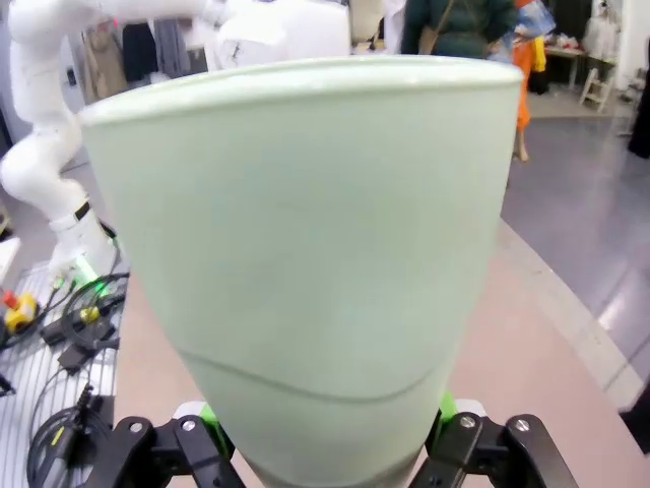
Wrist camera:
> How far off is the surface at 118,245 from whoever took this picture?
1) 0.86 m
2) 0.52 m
1
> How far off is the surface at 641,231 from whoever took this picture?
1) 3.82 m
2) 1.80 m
2
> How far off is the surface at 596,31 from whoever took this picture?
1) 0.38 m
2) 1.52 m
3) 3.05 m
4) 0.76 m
3
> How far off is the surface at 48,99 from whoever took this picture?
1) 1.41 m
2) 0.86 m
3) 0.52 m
3
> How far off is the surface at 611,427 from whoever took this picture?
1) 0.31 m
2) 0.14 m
1
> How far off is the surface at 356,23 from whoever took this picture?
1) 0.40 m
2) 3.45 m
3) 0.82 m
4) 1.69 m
2
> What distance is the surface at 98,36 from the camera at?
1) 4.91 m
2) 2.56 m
2
